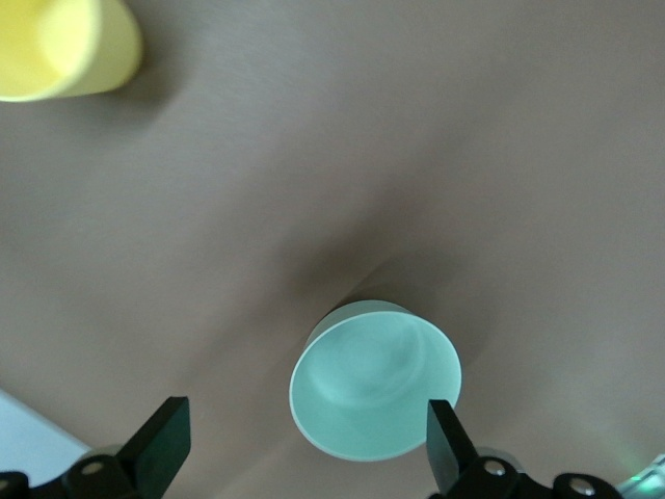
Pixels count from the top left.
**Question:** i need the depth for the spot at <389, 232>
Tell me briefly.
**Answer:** Estimated at 28.7 cm.

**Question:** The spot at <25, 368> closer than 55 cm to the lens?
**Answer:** yes

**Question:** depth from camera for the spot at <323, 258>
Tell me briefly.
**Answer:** I'd estimate 28.7 cm.

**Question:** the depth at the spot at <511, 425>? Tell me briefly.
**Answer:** The camera is 35.7 cm from the spot at <511, 425>.

